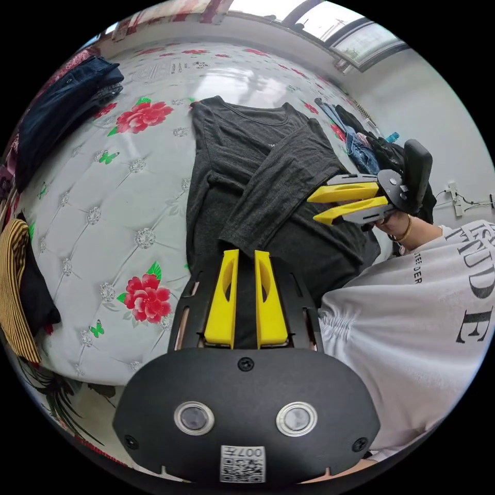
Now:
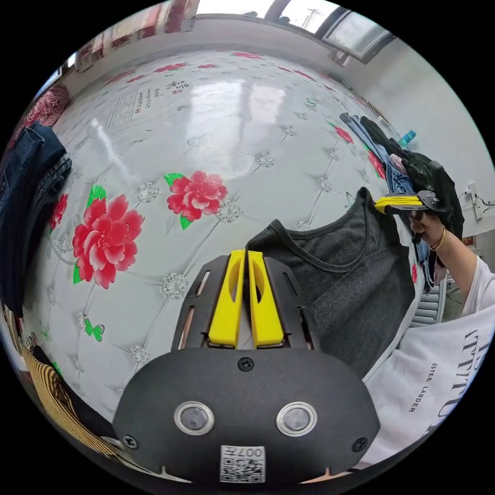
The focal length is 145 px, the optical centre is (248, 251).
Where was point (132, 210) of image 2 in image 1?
[168, 107]
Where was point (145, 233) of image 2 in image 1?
[173, 114]
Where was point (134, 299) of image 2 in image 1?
[154, 136]
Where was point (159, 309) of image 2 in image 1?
[167, 140]
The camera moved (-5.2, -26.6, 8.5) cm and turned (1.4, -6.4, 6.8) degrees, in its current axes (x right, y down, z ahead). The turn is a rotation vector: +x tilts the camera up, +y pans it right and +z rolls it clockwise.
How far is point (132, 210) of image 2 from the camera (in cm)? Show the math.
In image 1: (168, 107)
Lens distortion: too large to triangulate
Depth ≈ 15.8 cm
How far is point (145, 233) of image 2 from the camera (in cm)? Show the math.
In image 1: (173, 114)
Lens distortion: too large to triangulate
Depth ≈ 15.8 cm
